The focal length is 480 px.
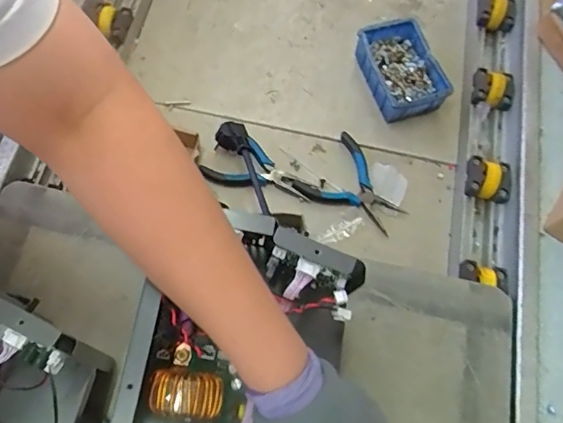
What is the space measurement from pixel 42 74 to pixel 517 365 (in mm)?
513

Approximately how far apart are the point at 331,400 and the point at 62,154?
0.764ft

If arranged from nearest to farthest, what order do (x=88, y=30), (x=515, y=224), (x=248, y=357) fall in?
1. (x=88, y=30)
2. (x=248, y=357)
3. (x=515, y=224)

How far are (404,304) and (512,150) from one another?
0.274 meters

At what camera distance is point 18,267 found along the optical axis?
1.654ft

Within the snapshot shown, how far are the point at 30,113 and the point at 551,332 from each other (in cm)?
55.2

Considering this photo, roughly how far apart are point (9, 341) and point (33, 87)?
0.632 feet

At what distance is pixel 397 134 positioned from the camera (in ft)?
2.294

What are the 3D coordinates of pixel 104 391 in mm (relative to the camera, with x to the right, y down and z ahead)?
(-175, 178, 463)

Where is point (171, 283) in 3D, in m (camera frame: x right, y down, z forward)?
(-0.072, 0.047, 0.309)

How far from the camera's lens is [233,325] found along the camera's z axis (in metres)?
0.302

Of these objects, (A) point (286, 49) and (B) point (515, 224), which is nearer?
(B) point (515, 224)

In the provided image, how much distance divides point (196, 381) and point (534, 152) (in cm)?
51.6

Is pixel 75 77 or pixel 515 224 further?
pixel 515 224

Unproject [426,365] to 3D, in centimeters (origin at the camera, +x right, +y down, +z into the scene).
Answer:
(15.5, 16.5, 51.0)

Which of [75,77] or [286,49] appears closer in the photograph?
[75,77]

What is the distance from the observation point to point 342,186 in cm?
65.9

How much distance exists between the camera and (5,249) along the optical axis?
0.512 m

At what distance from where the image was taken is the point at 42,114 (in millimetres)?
278

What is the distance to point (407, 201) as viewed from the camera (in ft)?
2.188

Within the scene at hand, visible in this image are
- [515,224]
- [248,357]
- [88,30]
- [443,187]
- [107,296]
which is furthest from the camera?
[443,187]

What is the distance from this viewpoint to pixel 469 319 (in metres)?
0.533

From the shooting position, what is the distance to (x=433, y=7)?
0.796 metres
